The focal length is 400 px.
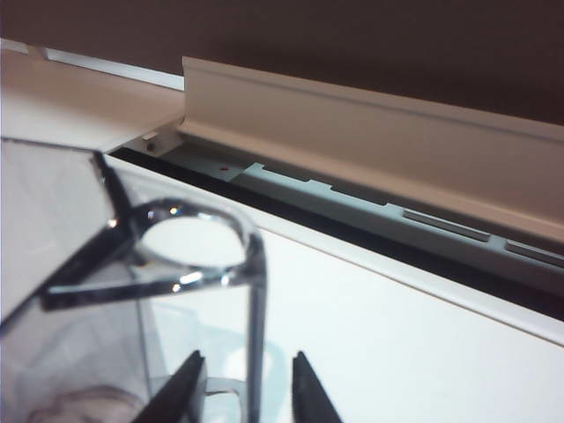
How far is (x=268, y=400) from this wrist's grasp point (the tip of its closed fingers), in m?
0.069

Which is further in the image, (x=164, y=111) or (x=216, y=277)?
(x=164, y=111)

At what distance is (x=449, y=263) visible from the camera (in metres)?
0.217

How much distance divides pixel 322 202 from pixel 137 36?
294 mm

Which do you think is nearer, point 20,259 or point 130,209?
point 20,259

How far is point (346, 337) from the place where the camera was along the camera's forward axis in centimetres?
17.8

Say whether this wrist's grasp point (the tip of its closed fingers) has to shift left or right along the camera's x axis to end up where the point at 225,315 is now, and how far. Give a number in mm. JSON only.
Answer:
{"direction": "left", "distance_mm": 20}

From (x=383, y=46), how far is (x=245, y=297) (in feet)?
0.680

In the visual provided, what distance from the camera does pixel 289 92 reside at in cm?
31.1

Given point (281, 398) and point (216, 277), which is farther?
point (216, 277)

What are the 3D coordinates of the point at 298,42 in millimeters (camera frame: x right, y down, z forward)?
(9, -136, 325)

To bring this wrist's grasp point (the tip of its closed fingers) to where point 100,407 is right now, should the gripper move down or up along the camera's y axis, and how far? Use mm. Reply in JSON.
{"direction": "down", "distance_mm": 38}

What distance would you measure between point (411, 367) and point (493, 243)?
10.5cm

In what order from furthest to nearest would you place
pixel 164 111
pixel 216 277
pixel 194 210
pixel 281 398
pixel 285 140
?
pixel 164 111 → pixel 285 140 → pixel 194 210 → pixel 216 277 → pixel 281 398

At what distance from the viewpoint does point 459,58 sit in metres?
0.268

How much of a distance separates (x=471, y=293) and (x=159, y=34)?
1.207ft

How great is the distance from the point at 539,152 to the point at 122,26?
40.5 cm

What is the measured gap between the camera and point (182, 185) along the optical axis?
0.285 meters

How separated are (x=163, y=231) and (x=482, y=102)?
0.228 metres

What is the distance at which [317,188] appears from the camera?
282 mm

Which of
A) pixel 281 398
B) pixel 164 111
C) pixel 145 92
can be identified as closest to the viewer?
pixel 281 398

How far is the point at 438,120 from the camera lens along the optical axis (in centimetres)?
26.2

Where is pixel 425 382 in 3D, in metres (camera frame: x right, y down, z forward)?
(0.055, 0.069, 0.161)

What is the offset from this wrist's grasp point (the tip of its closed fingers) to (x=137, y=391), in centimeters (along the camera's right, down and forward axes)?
(-5.0, 3.4, 6.2)

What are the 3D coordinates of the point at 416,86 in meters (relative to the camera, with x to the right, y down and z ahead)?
(0.095, -0.090, 0.294)

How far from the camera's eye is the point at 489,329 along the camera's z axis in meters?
0.182

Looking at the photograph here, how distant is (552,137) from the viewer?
0.768 feet
